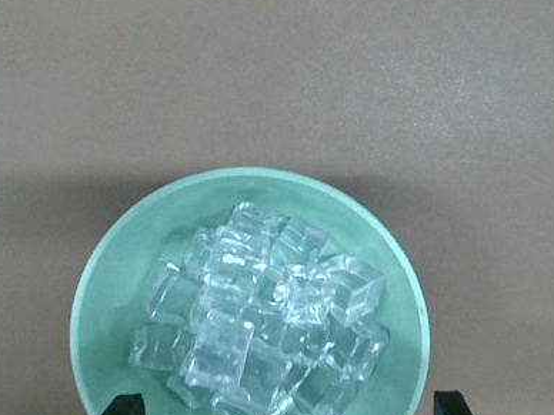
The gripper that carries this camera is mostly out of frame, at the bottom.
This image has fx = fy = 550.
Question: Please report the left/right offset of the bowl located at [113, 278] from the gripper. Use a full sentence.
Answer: Relative to the jaws, the side-to-side position of the bowl located at [113, 278] is 0.073 m left.

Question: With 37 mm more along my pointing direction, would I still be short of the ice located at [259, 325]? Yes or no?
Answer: Yes

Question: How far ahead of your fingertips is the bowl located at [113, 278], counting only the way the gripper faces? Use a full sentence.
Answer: In the gripper's forward direction, the gap from the tips to the bowl located at [113, 278] measures 0.059 m.

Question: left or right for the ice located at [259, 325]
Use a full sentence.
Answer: To center on the ice located at [259, 325], the arm must translate left.

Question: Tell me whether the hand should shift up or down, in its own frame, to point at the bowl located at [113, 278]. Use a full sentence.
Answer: For pointing at the bowl located at [113, 278], the required vertical shift in the gripper frame is up.

